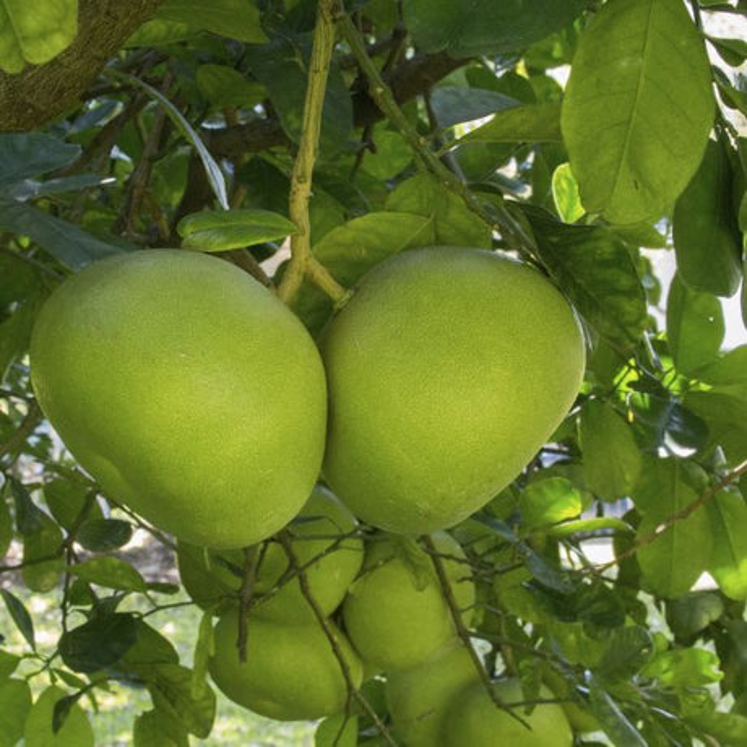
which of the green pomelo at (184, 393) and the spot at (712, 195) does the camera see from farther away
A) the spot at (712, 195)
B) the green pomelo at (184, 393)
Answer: A
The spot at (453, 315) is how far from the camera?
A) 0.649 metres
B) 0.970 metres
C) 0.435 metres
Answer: B
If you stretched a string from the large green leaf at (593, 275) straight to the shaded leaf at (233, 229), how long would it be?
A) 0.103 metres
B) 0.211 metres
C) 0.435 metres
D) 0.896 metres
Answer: B
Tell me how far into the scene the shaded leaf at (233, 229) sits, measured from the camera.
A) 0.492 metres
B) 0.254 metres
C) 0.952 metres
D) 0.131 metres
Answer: C
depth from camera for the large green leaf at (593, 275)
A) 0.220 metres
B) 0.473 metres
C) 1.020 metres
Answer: C
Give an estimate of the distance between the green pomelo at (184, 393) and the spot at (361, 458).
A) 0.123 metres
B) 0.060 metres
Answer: A
